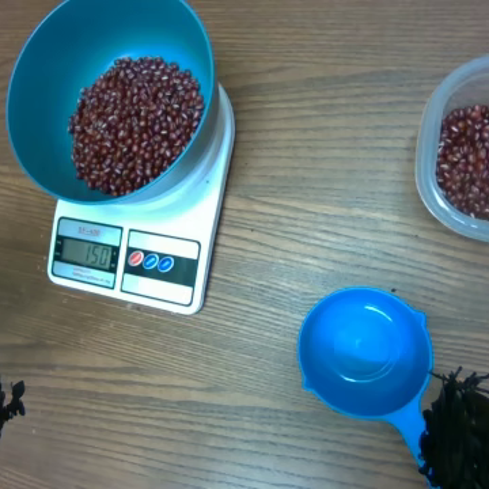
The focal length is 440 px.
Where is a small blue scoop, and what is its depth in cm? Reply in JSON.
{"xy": [366, 353], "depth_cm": 31.7}
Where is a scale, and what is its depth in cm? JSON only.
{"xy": [131, 249], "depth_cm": 38.6}
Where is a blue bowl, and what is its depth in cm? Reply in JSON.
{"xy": [94, 31], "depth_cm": 35.7}
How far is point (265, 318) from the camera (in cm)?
36.6
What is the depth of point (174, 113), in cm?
35.5
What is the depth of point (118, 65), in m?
0.379
